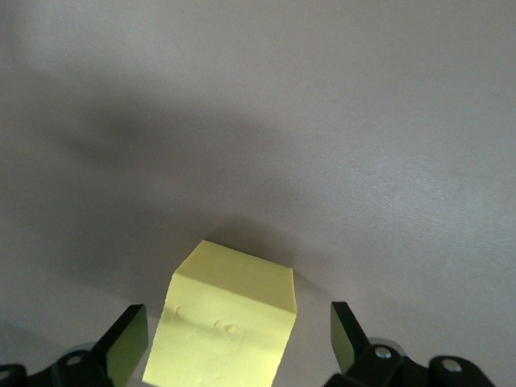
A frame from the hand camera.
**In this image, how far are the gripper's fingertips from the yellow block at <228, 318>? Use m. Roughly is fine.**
0.02

